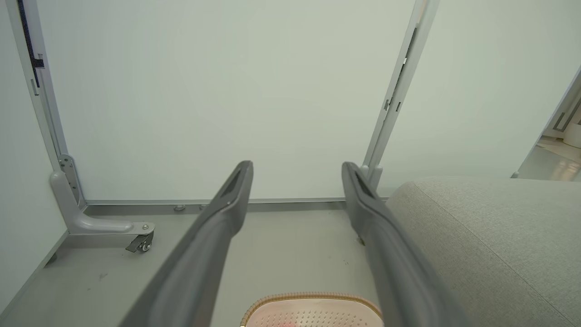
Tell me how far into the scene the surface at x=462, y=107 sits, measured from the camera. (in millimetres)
Around 851mm.
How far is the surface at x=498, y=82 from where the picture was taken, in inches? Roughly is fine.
Roughly 33in from the viewpoint.
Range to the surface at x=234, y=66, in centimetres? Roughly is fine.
Roughly 60cm from the viewpoint.
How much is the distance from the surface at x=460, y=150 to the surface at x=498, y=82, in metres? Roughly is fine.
I'd say 0.30m.
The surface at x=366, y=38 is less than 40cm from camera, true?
No
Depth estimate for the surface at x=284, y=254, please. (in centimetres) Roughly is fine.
Somewhere near 72cm.
